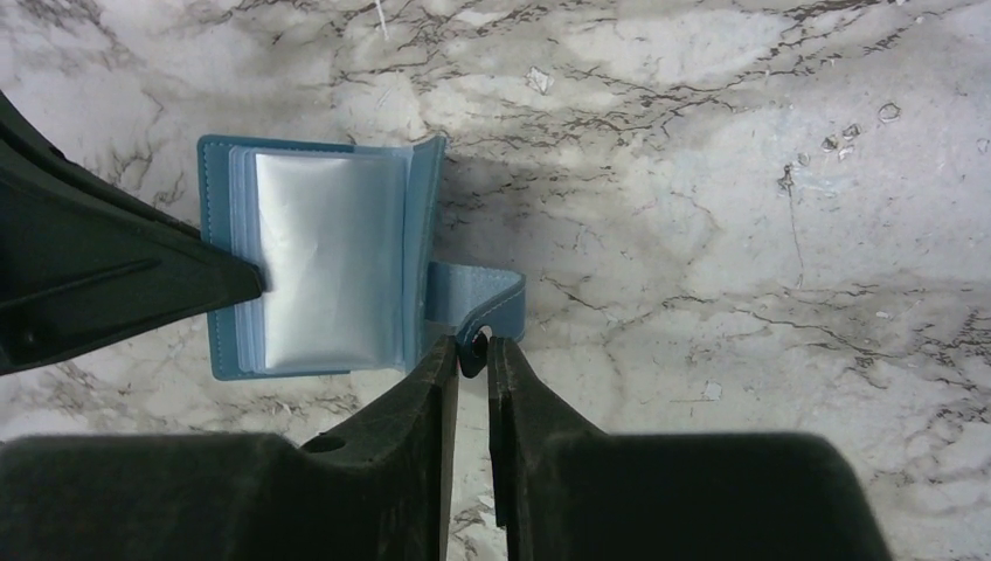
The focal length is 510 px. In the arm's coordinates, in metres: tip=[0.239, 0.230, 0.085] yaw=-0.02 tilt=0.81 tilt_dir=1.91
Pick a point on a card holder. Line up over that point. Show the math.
Card holder: at (318, 209)
Going straight down, the gripper lands at: (541, 305)
Error right in the picture ≈ -0.078 m
Error up in the picture ≈ 0.040 m
Picture right, in the arm's axes = (cos(yaw), sin(yaw)) = (cos(-0.02), sin(-0.02)) = (1.000, -0.020)
Picture up, in the arm's axes = (-sin(yaw), cos(yaw)) = (0.020, 1.000)
Move = error right × picture right + error up × picture up = -0.078 × (1.000, -0.020) + 0.040 × (0.020, 1.000) = (-0.077, 0.042) m
Target = tip + move = (0.239, 0.230) + (-0.077, 0.042) = (0.162, 0.272) m
Distance to move = √((-0.077)² + 0.042²) = 0.088 m
Lined up to begin with (within 0.02 m)? 0.088 ≥ 0.02, so no
